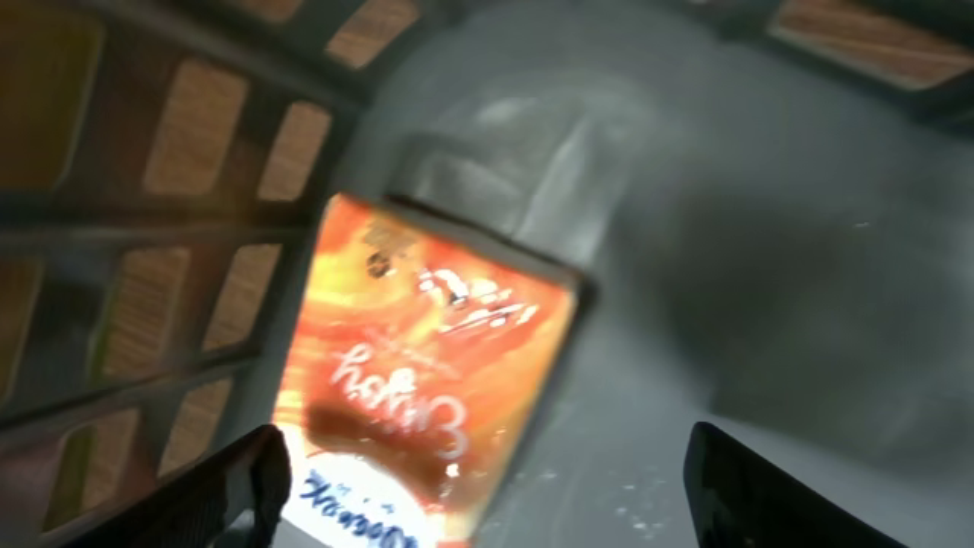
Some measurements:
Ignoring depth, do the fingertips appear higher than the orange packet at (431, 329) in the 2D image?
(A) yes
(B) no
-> B
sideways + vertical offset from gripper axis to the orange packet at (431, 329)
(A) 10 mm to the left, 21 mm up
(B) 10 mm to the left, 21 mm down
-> A
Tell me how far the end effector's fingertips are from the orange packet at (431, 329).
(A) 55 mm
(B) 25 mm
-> B
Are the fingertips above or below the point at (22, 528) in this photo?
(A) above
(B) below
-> A
